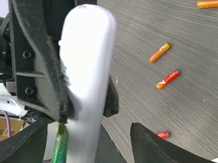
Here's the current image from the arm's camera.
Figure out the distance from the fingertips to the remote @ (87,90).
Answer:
0.046 metres away.
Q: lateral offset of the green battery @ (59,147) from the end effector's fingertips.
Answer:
For the green battery @ (59,147): 0.021 metres to the left.
